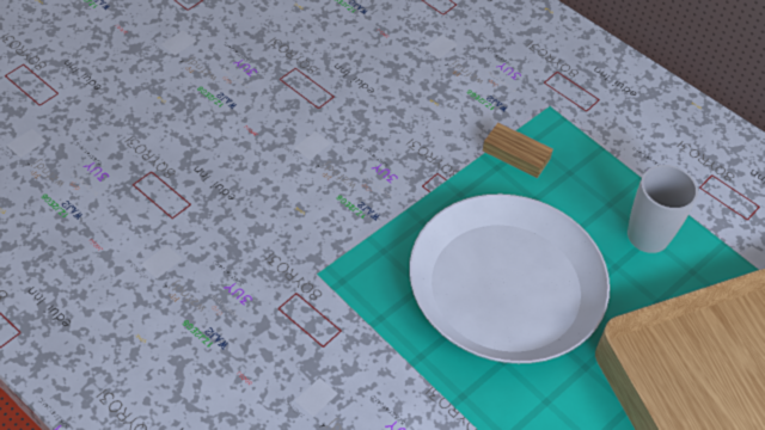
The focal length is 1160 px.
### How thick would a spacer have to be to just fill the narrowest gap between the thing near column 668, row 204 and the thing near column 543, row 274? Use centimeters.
4.2

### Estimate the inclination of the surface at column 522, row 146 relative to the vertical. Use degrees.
90

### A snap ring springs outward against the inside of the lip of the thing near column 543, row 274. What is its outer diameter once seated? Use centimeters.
17.3

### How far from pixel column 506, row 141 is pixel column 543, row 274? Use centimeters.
14.7

